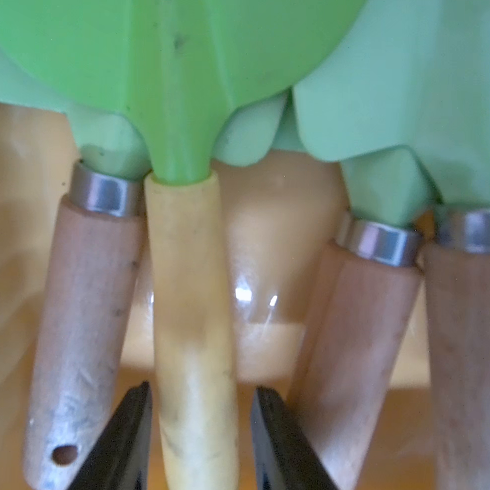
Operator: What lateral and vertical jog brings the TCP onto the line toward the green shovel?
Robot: left by 0.003 m / up by 0.043 m
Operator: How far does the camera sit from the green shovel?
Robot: 0.075 m
